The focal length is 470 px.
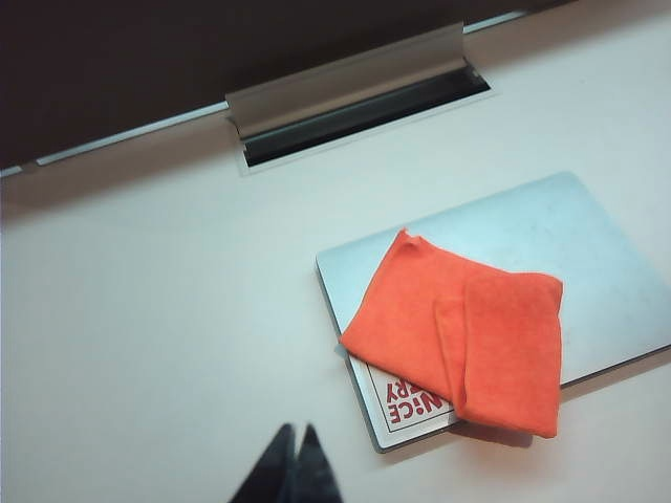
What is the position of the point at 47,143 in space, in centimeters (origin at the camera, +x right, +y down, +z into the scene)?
(-43.6, -16.1, 70.3)

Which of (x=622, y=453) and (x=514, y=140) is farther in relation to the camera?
(x=514, y=140)

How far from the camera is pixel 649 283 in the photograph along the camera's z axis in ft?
1.577

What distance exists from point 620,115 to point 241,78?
1.758ft

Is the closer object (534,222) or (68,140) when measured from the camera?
(534,222)

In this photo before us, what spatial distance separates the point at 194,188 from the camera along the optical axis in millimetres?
667

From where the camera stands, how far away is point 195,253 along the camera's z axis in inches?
23.67

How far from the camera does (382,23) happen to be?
71.8 centimetres

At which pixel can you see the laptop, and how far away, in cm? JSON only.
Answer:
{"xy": [587, 263], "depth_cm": 50.2}

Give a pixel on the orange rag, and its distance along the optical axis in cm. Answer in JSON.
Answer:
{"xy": [461, 337], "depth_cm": 46.0}

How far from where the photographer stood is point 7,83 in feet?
2.018

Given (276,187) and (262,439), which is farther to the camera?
(276,187)

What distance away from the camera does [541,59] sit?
73.2cm

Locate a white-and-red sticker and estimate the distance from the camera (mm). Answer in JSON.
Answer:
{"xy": [404, 398], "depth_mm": 445}

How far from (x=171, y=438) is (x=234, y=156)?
393 millimetres

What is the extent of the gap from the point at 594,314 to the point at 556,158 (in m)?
0.235

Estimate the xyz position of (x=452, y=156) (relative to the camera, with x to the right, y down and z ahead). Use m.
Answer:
(0.145, -0.130, 0.641)

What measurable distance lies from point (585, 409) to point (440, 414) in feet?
0.436

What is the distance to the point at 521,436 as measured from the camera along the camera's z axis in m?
0.432

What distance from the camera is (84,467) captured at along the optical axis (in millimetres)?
467
